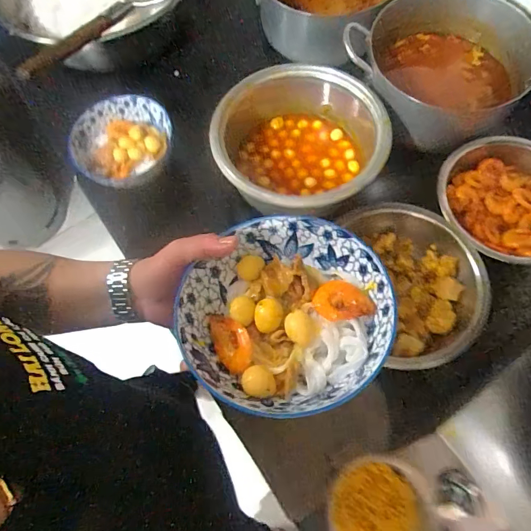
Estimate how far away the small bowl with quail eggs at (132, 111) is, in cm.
70.4
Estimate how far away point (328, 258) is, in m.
0.316
